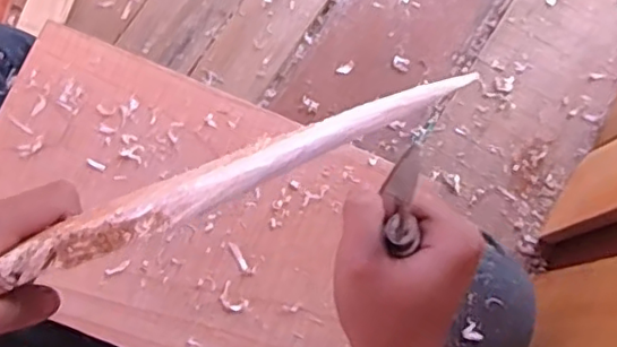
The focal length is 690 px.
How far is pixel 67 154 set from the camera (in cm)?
50.0

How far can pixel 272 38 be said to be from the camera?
80.2cm

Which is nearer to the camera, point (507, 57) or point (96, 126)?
point (96, 126)

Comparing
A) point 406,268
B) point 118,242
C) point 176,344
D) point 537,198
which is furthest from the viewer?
point 537,198

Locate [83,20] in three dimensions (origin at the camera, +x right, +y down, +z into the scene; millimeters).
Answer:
(-262, -178, 787)

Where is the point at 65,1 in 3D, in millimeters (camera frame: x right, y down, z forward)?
(-280, -198, 775)

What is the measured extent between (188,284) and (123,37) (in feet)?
1.321

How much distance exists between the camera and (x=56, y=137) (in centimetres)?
50.1

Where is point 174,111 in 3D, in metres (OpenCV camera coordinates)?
(-0.103, -0.048, 0.523)

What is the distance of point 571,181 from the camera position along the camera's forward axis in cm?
77.6

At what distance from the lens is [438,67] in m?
0.814

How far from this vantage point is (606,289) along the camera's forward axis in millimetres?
538

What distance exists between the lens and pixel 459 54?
0.821 m

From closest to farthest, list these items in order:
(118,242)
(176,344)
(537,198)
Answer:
(118,242)
(176,344)
(537,198)

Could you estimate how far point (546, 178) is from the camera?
787mm

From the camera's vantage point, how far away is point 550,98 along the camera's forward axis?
80.4 cm

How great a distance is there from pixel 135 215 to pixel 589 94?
678 mm

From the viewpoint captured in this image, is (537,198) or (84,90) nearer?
(84,90)

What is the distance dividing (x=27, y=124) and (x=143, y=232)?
10.80 inches

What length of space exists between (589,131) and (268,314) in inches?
19.33

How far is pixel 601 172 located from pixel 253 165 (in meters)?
0.543

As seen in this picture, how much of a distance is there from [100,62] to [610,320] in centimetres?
41.9

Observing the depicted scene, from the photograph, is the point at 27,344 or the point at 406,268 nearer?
the point at 406,268
